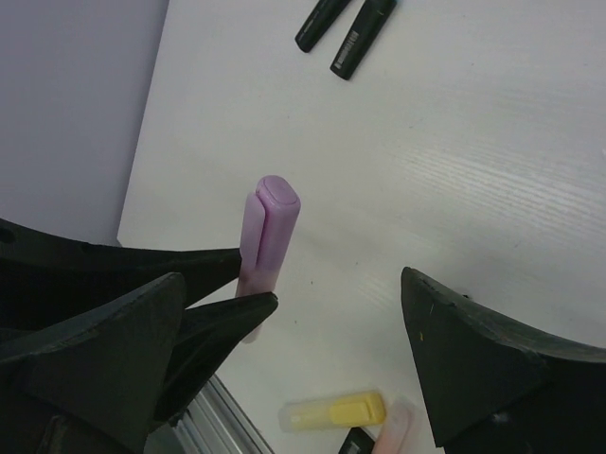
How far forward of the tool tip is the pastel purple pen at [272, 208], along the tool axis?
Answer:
3.0 centimeters
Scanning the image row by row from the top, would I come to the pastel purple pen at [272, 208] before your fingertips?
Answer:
Yes
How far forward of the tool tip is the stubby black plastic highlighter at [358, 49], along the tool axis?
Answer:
24.4 centimeters
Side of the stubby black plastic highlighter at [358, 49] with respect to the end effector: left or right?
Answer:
Right
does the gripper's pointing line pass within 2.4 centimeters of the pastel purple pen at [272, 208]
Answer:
Yes
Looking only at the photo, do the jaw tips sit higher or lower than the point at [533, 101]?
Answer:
Lower
